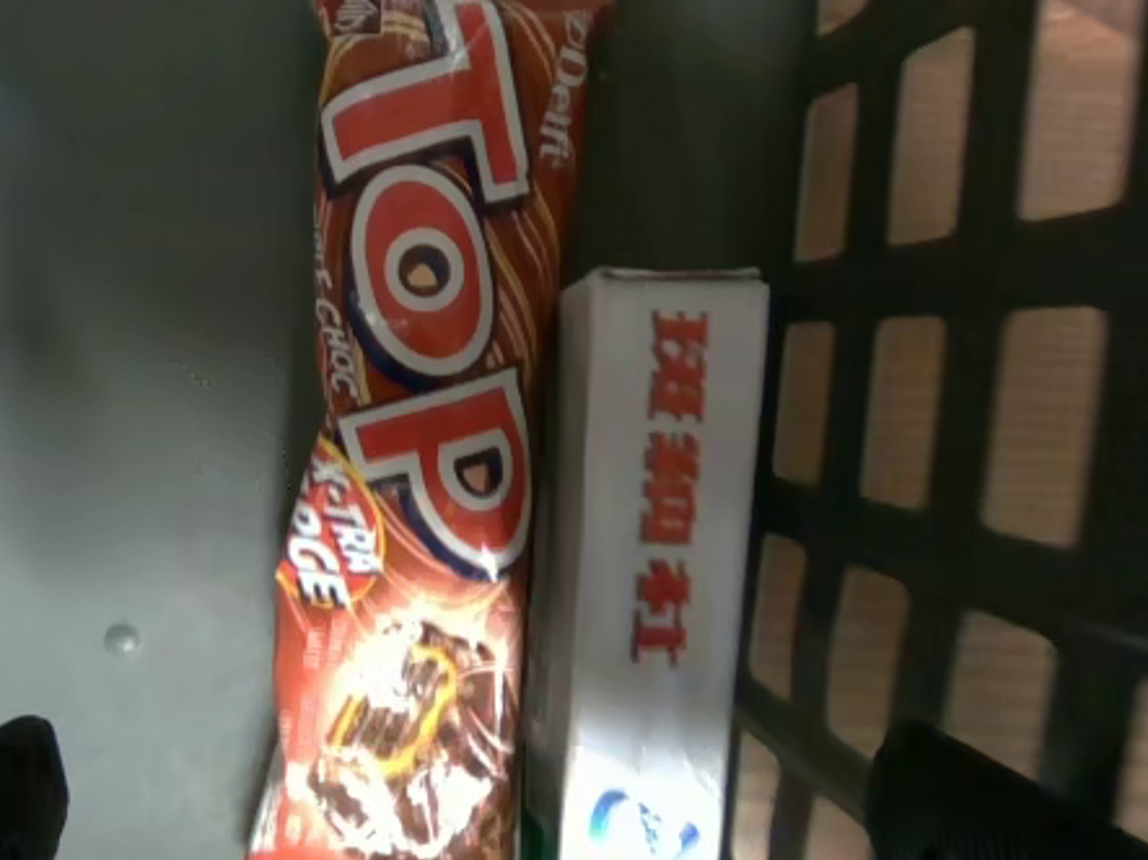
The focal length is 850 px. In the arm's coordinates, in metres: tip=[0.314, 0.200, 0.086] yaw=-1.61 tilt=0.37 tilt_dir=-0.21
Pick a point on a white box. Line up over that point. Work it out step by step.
White box: at (646, 503)
Spot straight below the gripper: (439, 630)
Gap right in the image ≈ 0.027 m
Gap up in the image ≈ 0.027 m
Image right, in the arm's axes = (cos(yaw), sin(yaw)) = (cos(-1.61), sin(-1.61)) = (-0.039, -0.999)
Image up, in the arm's axes = (-sin(yaw), cos(yaw)) = (0.999, -0.039)
Move = gap right × image right + gap up × image up = 0.027 × (-0.039, -0.999) + 0.027 × (0.999, -0.039) = (0.026, -0.028) m
Target = tip + move = (0.314, 0.200) + (0.026, -0.028) = (0.340, 0.172) m
Distance to move = √(0.026² + (-0.028)²) = 0.038 m
Lined up before the move (within 0.02 m)? 0.038 ≥ 0.02, so no
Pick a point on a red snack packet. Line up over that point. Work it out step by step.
Red snack packet: at (454, 73)
Spot straight below the gripper: (439, 630)
Gap right in the image ≈ 0.001 m
Gap up in the image ≈ 0.093 m
Image right, in the arm's axes = (cos(yaw), sin(yaw)) = (cos(-1.61), sin(-1.61)) = (-0.039, -0.999)
Image up, in the arm's axes = (-sin(yaw), cos(yaw)) = (0.999, -0.039)
Move = gap right × image right + gap up × image up = 0.001 × (-0.039, -0.999) + 0.093 × (0.999, -0.039) = (0.093, -0.005) m
Target = tip + move = (0.314, 0.200) + (0.093, -0.005) = (0.407, 0.195) m
Distance to move = √(0.093² + (-0.005)²) = 0.093 m
Lined up before the move (within 0.02 m)? 0.093 ≥ 0.02, so no
